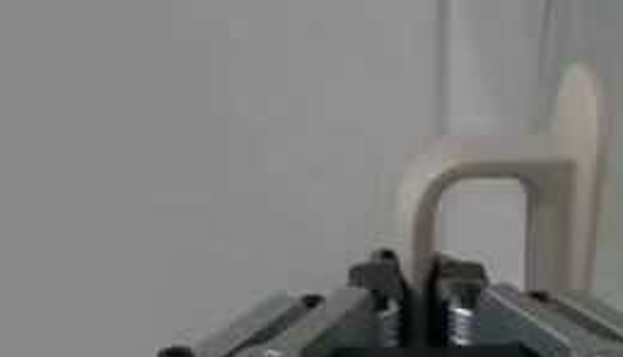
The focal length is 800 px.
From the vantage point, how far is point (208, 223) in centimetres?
65.4

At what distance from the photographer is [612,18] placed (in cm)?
30.8

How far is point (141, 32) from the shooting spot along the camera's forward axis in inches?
23.84

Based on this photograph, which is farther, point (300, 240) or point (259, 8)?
point (300, 240)

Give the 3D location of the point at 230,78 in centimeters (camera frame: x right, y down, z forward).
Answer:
(-6.2, -7.8, 62.0)

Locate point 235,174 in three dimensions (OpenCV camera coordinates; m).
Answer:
(-0.059, -0.004, 0.643)

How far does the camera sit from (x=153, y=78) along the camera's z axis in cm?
61.6

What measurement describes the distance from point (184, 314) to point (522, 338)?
1.702 feet

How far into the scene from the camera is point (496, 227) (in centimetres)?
49.1

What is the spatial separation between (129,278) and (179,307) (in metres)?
0.05

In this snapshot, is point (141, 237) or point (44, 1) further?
point (141, 237)

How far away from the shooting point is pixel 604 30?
0.31 metres

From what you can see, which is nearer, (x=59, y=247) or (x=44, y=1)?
(x=44, y=1)

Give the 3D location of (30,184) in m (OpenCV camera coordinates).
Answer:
(-0.217, 0.003, 0.636)

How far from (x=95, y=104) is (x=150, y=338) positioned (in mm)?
199

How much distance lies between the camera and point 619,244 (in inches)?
12.46

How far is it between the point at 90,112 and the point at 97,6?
0.268 feet

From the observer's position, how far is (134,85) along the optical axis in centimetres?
61.7

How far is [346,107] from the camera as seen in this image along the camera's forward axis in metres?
0.63

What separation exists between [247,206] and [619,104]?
15.28 inches

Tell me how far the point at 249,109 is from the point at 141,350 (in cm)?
22.1
